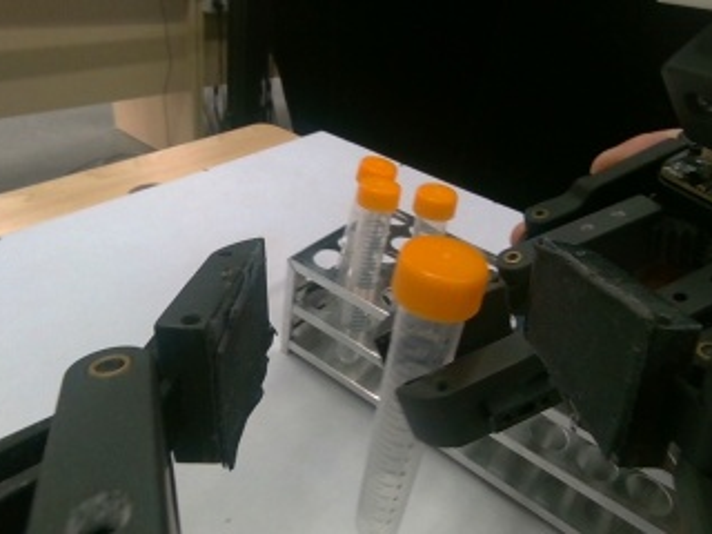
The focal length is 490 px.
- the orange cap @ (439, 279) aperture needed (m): 0.020
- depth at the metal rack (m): 0.213
